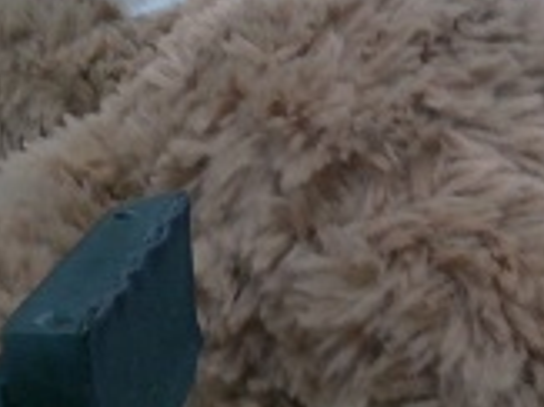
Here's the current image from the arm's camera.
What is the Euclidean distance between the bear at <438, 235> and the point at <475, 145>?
Just about 0.021 m.
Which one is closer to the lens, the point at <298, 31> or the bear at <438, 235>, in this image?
Looks like the bear at <438, 235>.
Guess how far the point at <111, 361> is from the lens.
It's about 0.071 m away.
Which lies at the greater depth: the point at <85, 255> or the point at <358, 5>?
I think the point at <358, 5>.
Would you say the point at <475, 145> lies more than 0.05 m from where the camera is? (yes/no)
Yes
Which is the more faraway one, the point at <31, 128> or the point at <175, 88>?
The point at <31, 128> is the more distant one.
